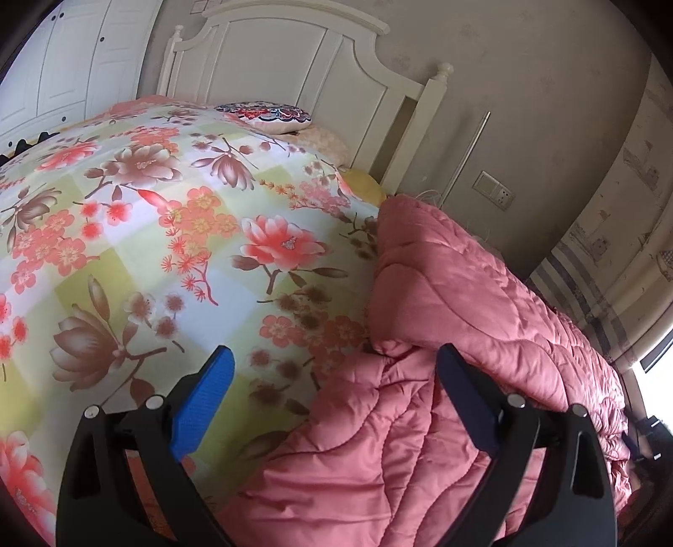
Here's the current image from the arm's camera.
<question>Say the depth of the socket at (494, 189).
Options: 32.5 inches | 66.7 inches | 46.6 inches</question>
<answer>32.5 inches</answer>
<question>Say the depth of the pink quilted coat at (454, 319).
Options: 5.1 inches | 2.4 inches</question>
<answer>5.1 inches</answer>
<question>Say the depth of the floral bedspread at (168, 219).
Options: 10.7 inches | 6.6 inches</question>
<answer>6.6 inches</answer>
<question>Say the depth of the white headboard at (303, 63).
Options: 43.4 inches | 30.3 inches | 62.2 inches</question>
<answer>30.3 inches</answer>
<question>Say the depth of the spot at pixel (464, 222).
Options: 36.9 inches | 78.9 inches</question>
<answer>36.9 inches</answer>
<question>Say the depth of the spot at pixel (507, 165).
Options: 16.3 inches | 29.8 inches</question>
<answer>29.8 inches</answer>
